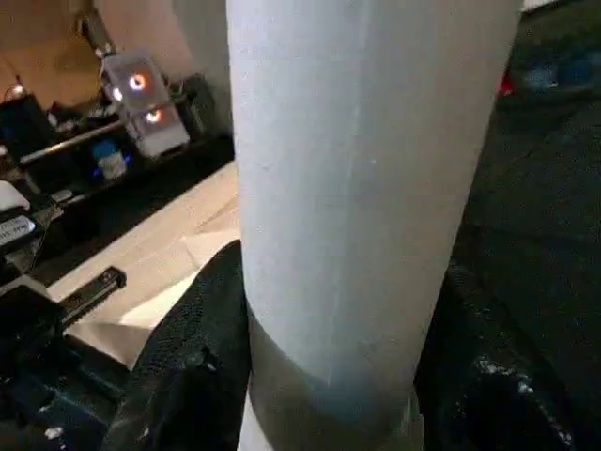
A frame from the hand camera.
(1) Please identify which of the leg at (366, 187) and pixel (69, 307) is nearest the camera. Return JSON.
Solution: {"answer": "leg at (366, 187)"}
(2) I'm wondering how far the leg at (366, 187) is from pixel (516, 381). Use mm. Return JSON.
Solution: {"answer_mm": 37}
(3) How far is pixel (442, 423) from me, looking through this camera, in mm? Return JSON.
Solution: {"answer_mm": 66}
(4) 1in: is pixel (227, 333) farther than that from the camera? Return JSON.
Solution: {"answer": true}
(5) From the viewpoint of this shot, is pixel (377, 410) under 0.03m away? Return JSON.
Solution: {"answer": false}
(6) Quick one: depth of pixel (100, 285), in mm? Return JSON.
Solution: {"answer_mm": 229}
